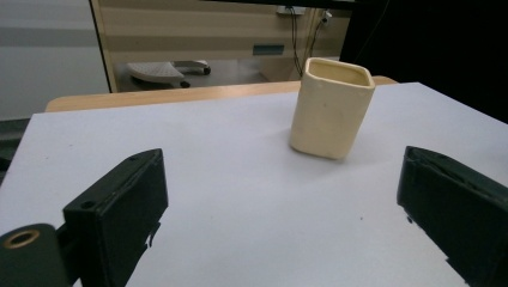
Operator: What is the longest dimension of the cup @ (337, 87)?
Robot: 5.1 in
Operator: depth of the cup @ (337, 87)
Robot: 11.4 in
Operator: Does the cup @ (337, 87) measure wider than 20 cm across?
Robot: no
